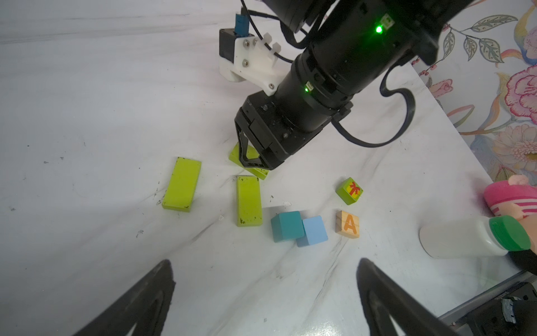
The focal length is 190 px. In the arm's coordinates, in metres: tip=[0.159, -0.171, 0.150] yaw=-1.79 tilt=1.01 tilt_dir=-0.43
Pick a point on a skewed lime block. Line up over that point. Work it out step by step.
Skewed lime block: pixel (235, 155)
Spot straight below the gripper: (225, 274)
Error right in the picture: about -0.001 m
Error up in the picture: about 0.139 m
Picture right, in the arm's axes = (cos(yaw), sin(yaw)) = (cos(-1.79), sin(-1.79)) = (-0.217, -0.976)
Picture up, in the arm's axes = (-sin(yaw), cos(yaw)) = (0.976, -0.217)
Move = error right * picture right + error up * picture up = -0.001 * (-0.217, -0.976) + 0.139 * (0.976, -0.217) = (0.136, -0.029) m
Goal = tip + move = (0.159, -0.171) + (0.136, -0.029) = (0.295, -0.200) m
Distance to move = sqrt(0.136^2 + (-0.029)^2) = 0.139 m
Lined up before the move (within 0.02 m)? 0.139 >= 0.02, so no
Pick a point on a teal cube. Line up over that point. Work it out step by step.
Teal cube: pixel (286, 225)
Spot straight below the gripper: (225, 274)
Error right in the picture: about 0.065 m
Error up in the picture: about 0.049 m
Picture right, in the arm's axes = (cos(yaw), sin(yaw)) = (cos(-1.79), sin(-1.79)) = (-0.217, -0.976)
Picture up, in the arm's axes = (-sin(yaw), cos(yaw)) = (0.976, -0.217)
Move = error right * picture right + error up * picture up = 0.065 * (-0.217, -0.976) + 0.049 * (0.976, -0.217) = (0.034, -0.074) m
Goal = tip + move = (0.159, -0.171) + (0.034, -0.074) = (0.193, -0.245) m
Distance to move = sqrt(0.034^2 + (-0.074)^2) = 0.081 m
Lined up before the move (within 0.02 m)? 0.081 >= 0.02, so no
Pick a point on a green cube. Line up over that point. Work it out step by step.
Green cube: pixel (349, 190)
Spot straight below the gripper: (225, 274)
Error right in the picture: about 0.180 m
Error up in the picture: about 0.107 m
Picture right, in the arm's axes = (cos(yaw), sin(yaw)) = (cos(-1.79), sin(-1.79)) = (-0.217, -0.976)
Picture up, in the arm's axes = (-sin(yaw), cos(yaw)) = (0.976, -0.217)
Move = error right * picture right + error up * picture up = 0.180 * (-0.217, -0.976) + 0.107 * (0.976, -0.217) = (0.065, -0.199) m
Goal = tip + move = (0.159, -0.171) + (0.065, -0.199) = (0.224, -0.370) m
Distance to move = sqrt(0.065^2 + (-0.199)^2) = 0.209 m
Lined up before the move (within 0.02 m)? 0.209 >= 0.02, so no
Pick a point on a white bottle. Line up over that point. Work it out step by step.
White bottle: pixel (459, 241)
Spot straight below the gripper: (225, 274)
Error right in the picture: about 0.326 m
Error up in the picture: about 0.037 m
Picture right, in the arm's axes = (cos(yaw), sin(yaw)) = (cos(-1.79), sin(-1.79)) = (-0.217, -0.976)
Picture up, in the arm's axes = (-sin(yaw), cos(yaw)) = (0.976, -0.217)
Move = error right * picture right + error up * picture up = 0.326 * (-0.217, -0.976) + 0.037 * (0.976, -0.217) = (-0.035, -0.326) m
Goal = tip + move = (0.159, -0.171) + (-0.035, -0.326) = (0.124, -0.497) m
Distance to move = sqrt((-0.035)^2 + (-0.326)^2) = 0.328 m
Lined up before the move (within 0.02 m)? 0.328 >= 0.02, so no
